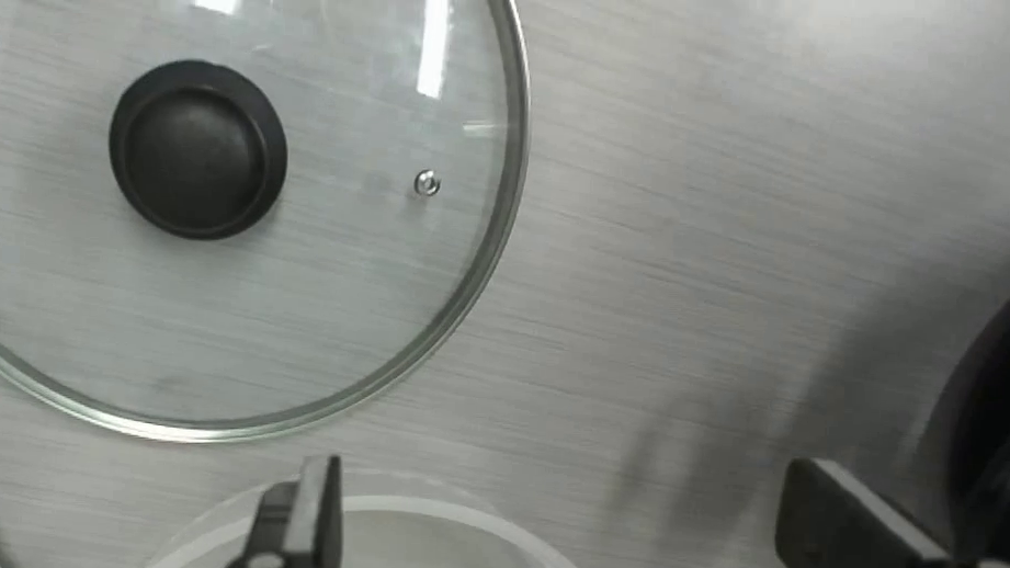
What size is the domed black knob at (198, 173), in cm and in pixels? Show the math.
Real span ≈ 5.4 cm
Edges: (198, 61), (198, 238)
Span in the image = 238 - 61 = 177 px
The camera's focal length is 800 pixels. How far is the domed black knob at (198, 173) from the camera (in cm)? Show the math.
Distance = focal length · real span / span in the image = 800 · 5.4 / 177 = 24.4 cm
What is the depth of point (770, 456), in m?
0.391
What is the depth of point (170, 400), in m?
0.340
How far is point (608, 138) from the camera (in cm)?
31.7
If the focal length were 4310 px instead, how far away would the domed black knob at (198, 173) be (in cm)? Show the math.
Distance = focal length · real span / span in the image = 4310 · 5.4 / 177 = 131.5 cm
